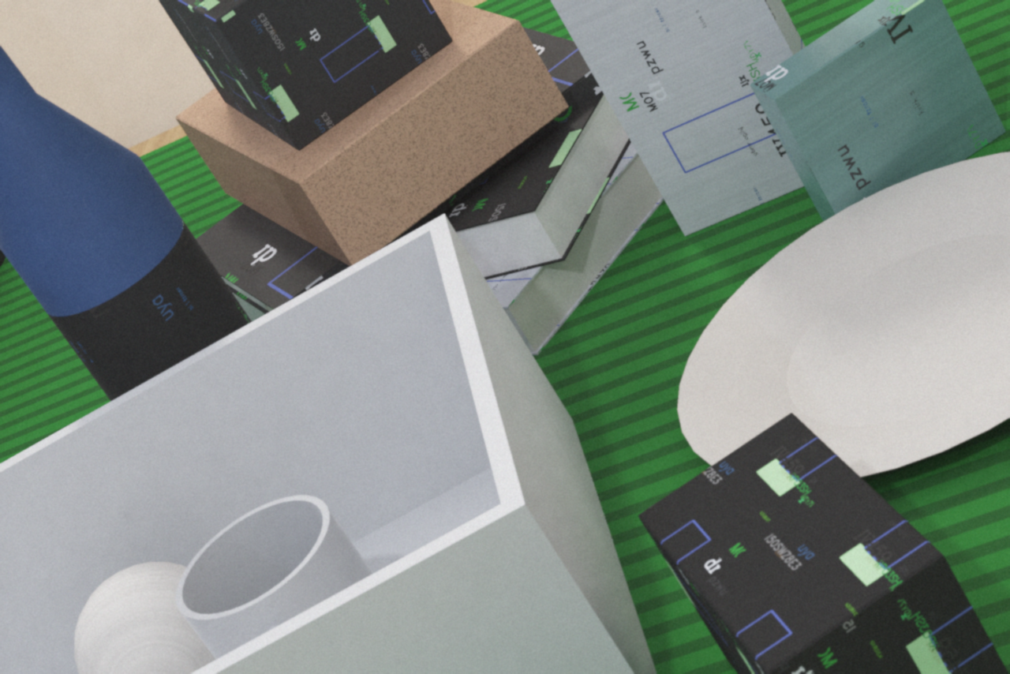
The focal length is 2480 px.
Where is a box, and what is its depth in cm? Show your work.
Position in the image: (877, 102)
Edges: (784, 148), (968, 56)
Apparent span = sqrt((968 - 784)^2 + (148 - 56)^2) = 206 px
True span ≈ 9.3 cm
Depth = focal length * true span / apparent span = 2480 * 9.3 / 206 = 112.0 cm
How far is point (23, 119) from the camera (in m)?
1.101
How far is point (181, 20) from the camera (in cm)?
127.3
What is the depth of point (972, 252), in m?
1.071
